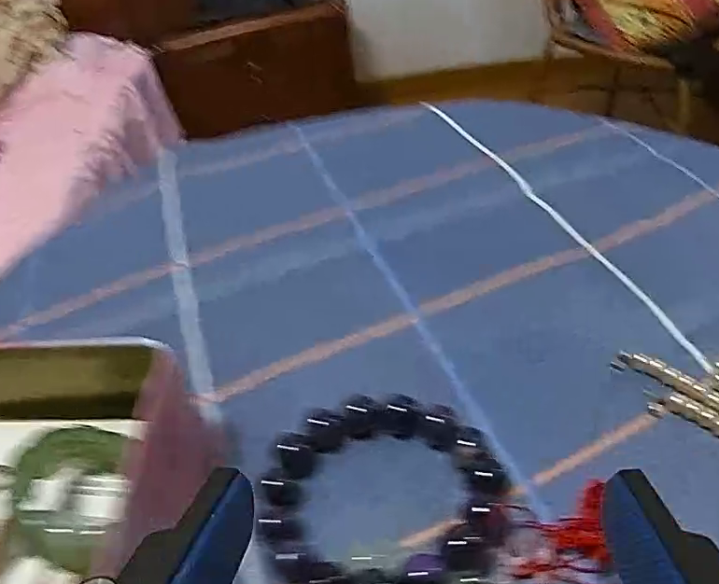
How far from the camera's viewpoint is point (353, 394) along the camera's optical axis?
213 millimetres

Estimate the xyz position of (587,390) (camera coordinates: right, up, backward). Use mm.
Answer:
(83, -36, -197)

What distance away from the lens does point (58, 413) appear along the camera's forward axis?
0.21 m

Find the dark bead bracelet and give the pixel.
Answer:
[383, 504]

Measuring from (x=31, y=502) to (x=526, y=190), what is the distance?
0.27 metres

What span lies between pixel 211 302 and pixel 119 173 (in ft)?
2.83

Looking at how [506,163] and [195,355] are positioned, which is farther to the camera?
[506,163]

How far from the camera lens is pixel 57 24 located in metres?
1.26

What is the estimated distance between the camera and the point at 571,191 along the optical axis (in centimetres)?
28.9

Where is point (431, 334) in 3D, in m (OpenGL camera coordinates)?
(0.029, -0.017, -0.229)

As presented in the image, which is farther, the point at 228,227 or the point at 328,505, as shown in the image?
the point at 228,227

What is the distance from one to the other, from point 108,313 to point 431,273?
0.16 metres

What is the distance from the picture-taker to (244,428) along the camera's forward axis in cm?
20.8

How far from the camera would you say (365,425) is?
0.19 m

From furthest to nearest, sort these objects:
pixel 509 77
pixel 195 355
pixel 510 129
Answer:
1. pixel 509 77
2. pixel 510 129
3. pixel 195 355

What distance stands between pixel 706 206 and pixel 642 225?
0.04 m

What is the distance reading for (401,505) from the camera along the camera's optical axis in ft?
0.57

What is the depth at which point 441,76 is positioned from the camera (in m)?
1.97
